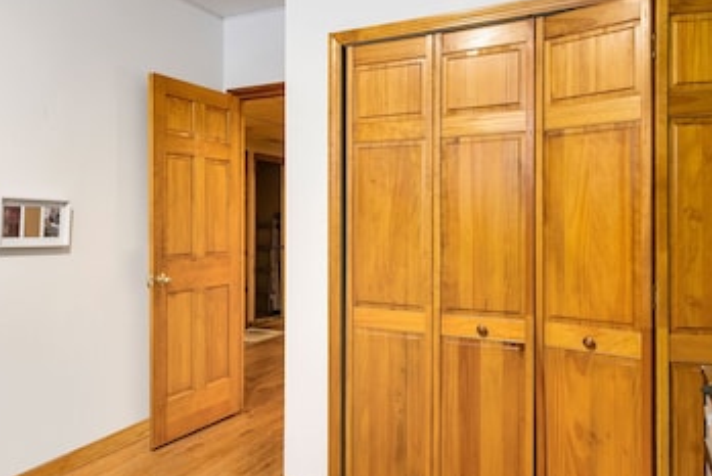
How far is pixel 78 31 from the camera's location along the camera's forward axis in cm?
310

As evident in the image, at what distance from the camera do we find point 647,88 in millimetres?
2294

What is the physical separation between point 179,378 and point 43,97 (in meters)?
1.77

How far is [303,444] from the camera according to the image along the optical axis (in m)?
2.97

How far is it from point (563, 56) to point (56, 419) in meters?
2.80

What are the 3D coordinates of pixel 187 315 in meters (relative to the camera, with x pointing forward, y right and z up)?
(3.73, -1.02, -0.47)

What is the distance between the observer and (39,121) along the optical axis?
9.48 feet

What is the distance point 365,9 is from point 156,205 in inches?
60.0

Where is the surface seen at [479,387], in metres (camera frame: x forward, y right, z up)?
(2.64, 0.47, -0.59)

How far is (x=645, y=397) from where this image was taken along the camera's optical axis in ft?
7.67

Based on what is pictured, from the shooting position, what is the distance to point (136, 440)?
354 cm

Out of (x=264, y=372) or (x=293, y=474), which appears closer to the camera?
(x=293, y=474)

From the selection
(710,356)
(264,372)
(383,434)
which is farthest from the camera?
(264,372)

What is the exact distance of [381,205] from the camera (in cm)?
277

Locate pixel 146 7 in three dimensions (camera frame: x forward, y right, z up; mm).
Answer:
(3568, -1230, 1355)

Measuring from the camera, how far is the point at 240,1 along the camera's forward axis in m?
3.97

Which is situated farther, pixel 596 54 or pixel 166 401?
pixel 166 401

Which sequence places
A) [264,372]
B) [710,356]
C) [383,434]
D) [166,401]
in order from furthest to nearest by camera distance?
[264,372], [166,401], [383,434], [710,356]

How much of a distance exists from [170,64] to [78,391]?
6.55 feet

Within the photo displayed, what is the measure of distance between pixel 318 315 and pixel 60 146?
5.04 feet

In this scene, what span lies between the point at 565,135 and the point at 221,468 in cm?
229

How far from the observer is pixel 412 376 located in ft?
9.00

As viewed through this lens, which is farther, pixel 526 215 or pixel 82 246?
pixel 82 246
